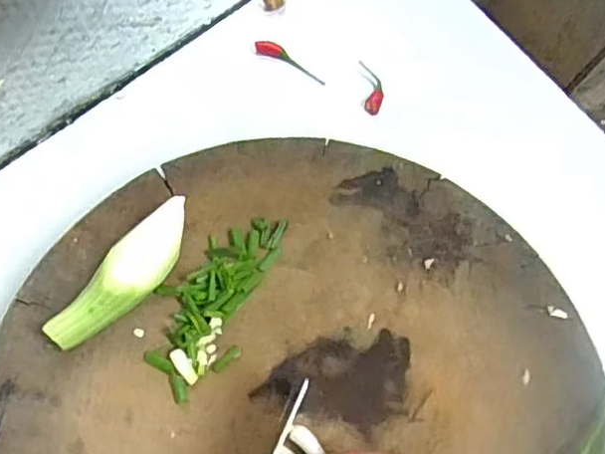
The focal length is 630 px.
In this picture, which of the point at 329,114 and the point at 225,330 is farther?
the point at 329,114

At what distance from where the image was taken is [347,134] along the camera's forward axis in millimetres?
522

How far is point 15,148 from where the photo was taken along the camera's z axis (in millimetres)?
495

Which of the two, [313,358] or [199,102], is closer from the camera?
[313,358]

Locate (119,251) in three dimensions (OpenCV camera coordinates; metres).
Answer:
(-0.119, 0.016, 0.403)

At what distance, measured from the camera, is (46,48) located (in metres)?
0.430

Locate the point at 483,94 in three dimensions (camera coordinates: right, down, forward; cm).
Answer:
(15.1, -11.2, 53.7)

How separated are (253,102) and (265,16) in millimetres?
79

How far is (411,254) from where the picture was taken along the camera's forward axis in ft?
1.450

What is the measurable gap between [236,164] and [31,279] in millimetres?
164

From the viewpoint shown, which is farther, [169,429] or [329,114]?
[329,114]

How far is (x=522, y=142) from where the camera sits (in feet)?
1.719

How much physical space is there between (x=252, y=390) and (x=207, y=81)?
0.263 metres

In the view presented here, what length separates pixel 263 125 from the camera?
52.9 centimetres

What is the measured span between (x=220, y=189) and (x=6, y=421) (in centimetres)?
21.0

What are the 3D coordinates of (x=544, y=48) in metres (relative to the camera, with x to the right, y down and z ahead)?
(0.376, -0.278, 0.998)

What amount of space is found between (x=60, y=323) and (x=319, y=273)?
0.572ft

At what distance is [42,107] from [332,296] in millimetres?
269

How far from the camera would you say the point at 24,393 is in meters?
0.404

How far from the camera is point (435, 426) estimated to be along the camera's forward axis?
0.412 metres

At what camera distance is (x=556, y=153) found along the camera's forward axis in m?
0.521
